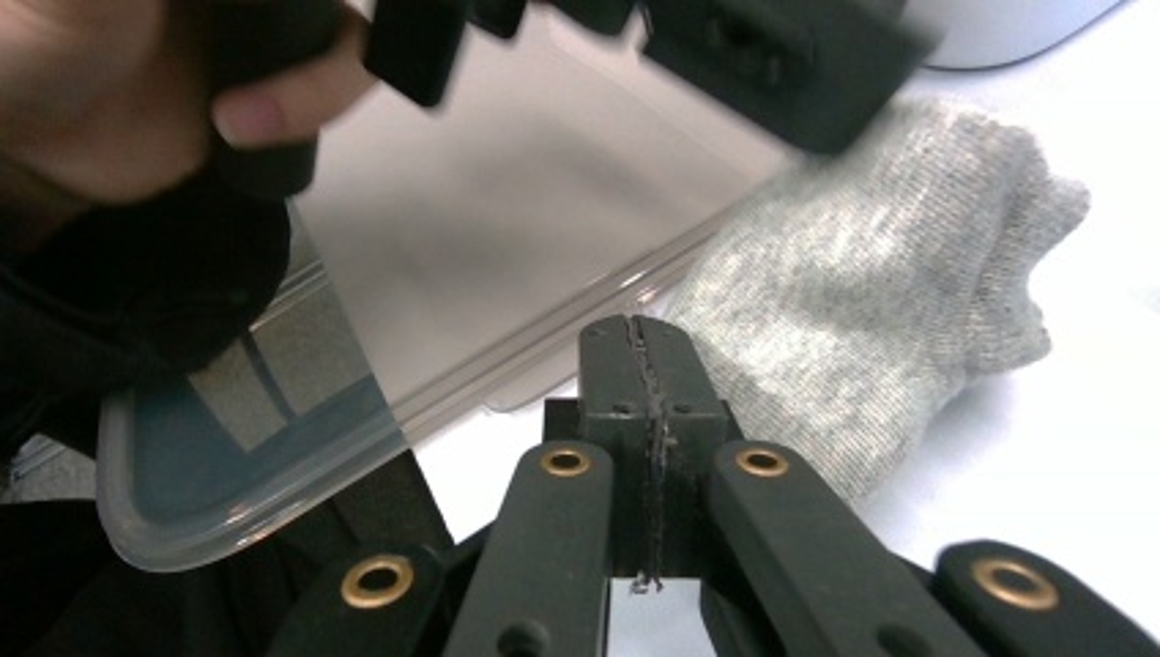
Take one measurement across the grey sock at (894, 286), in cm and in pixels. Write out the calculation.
Physical size: about 4.6 cm
Edge pixels: (798, 173), (975, 381)
Apparent size = sqrt((975 - 798)^2 + (381 - 173)^2) = 273 px
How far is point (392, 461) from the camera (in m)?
0.146
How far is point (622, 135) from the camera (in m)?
0.193
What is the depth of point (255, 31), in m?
0.106
